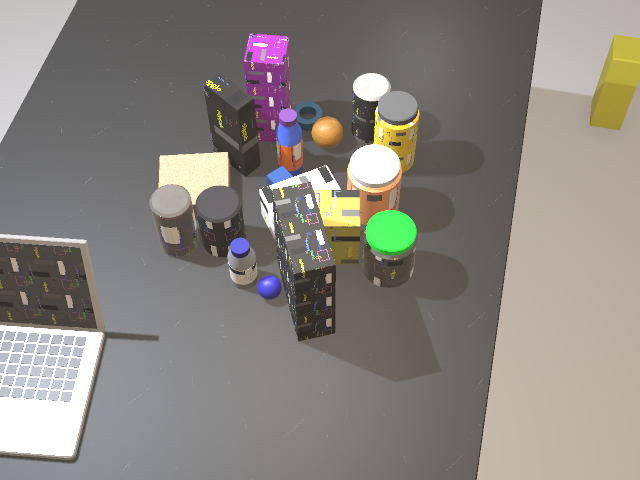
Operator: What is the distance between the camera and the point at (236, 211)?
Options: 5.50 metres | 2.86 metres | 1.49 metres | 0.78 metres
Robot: 1.49 metres
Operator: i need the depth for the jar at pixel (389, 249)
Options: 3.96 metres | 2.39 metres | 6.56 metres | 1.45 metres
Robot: 1.45 metres
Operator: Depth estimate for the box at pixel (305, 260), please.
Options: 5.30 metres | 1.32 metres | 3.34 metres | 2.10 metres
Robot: 1.32 metres
